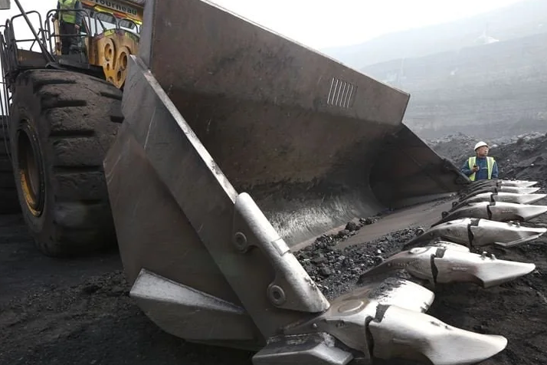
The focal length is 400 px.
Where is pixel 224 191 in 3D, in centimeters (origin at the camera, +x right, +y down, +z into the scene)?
(-15, 3, 125)

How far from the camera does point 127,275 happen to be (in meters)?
1.52

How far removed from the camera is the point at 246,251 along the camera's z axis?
1.20 metres

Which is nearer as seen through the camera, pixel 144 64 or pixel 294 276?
pixel 294 276

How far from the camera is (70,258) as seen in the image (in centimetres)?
280

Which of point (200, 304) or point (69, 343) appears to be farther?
point (69, 343)

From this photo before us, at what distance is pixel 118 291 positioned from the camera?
2264mm

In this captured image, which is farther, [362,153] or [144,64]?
[362,153]

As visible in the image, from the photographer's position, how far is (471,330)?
5.27 ft

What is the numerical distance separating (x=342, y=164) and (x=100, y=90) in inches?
76.1

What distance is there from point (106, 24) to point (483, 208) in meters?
4.51

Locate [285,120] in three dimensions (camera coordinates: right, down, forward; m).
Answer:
(0.08, -0.40, 2.56)

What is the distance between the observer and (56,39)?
4572mm

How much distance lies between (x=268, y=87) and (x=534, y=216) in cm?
150

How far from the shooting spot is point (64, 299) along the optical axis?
2228 millimetres

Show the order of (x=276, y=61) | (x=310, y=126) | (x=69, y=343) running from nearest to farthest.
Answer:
(x=69, y=343), (x=276, y=61), (x=310, y=126)

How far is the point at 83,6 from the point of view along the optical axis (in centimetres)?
454

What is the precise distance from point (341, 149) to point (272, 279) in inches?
89.0

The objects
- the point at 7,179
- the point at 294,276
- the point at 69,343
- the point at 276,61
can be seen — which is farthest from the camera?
the point at 7,179

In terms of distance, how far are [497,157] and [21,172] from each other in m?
8.15

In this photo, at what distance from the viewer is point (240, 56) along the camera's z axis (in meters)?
2.02

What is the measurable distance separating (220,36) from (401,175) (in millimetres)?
2428

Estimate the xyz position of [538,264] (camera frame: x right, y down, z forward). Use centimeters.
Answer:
(150, 46, 220)
